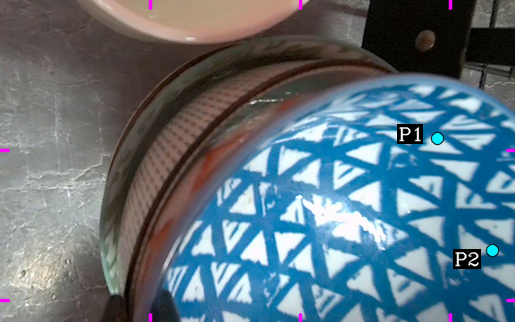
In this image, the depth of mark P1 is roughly 13 cm.
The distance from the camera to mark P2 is 15 cm.
